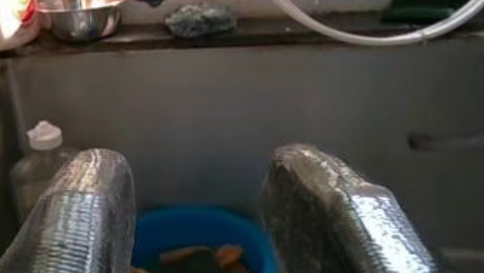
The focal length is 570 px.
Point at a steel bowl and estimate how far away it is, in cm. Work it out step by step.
Location: (79, 19)
Endpoints: (46, 19), (119, 16)
Apparent size = √((119 − 46)² + (19 − 16)²) = 73 px
True size ≈ 6.9 cm
Distance from the camera = focal length × true size / apparent size = 570 × 6.9 / 73 = 53.9 cm
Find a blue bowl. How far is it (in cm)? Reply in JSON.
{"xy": [190, 226], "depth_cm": 56.1}
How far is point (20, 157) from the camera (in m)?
0.56
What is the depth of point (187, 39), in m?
0.52
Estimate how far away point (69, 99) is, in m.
0.55
